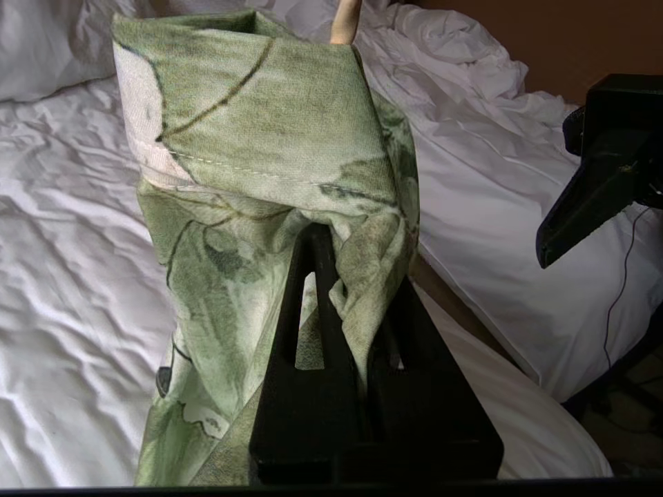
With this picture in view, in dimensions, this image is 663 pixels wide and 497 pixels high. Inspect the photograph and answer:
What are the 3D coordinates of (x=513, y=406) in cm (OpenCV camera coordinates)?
(23.3, 20.5, 58.9)

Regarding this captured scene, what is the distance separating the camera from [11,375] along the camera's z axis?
403 mm

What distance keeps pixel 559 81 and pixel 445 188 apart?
87.7 cm

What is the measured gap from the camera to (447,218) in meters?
1.249

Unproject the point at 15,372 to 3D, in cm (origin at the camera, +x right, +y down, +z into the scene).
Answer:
(-30.7, 12.1, 40.6)

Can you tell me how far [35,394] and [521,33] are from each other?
1944 millimetres

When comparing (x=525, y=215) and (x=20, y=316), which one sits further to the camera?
(x=525, y=215)

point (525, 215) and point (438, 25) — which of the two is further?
point (438, 25)

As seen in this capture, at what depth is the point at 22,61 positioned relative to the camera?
29.69 inches

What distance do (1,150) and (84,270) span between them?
29.2cm

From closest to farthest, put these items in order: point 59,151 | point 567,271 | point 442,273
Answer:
point 59,151 < point 567,271 < point 442,273

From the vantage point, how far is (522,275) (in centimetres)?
115.1

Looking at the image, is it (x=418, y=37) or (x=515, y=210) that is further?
(x=418, y=37)

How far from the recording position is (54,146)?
68.8 cm

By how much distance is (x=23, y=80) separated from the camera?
760 millimetres

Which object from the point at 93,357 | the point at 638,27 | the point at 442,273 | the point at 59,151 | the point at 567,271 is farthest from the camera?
the point at 638,27

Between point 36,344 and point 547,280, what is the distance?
1071 mm

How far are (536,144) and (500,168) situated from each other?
0.773 ft

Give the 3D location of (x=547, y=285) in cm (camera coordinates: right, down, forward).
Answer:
(52.0, 9.1, 111.9)

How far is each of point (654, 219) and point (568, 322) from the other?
0.312 m

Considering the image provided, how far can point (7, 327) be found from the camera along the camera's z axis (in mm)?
438

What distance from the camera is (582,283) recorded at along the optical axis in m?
1.074

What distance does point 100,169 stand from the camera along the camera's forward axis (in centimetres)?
68.3
